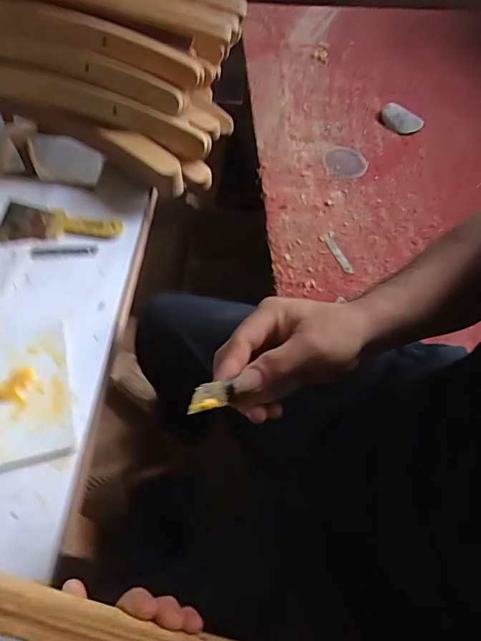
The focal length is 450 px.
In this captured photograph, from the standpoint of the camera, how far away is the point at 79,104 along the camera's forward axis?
712 mm

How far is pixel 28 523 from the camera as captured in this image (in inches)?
19.90

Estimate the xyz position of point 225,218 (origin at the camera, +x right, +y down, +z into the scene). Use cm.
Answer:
(-3.8, -25.3, 110.4)

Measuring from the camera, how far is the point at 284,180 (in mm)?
919

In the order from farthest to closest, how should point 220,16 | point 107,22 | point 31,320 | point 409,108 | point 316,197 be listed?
point 409,108 > point 316,197 > point 220,16 > point 107,22 > point 31,320

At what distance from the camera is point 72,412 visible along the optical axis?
0.56 m

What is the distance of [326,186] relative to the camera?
3.010 ft

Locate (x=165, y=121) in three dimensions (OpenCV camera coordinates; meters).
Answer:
(-0.123, -0.327, 0.731)

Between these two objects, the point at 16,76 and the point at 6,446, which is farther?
the point at 16,76

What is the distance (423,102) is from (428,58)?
0.907 feet

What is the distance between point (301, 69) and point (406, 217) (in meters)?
0.55

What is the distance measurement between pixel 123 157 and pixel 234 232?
43.4 cm

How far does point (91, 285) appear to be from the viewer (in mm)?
664

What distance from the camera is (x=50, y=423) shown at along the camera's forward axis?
21.84 inches

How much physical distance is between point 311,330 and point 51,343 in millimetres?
411

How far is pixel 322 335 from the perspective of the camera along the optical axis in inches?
12.91

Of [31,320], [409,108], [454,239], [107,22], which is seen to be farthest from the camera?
[409,108]

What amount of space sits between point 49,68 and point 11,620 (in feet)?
2.42

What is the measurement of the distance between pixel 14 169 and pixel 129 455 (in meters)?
1.41

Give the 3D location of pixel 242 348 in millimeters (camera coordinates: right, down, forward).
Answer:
(1, 20, 327)

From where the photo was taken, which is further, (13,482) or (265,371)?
(13,482)

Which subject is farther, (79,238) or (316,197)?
(316,197)

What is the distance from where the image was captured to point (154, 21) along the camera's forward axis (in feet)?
2.33
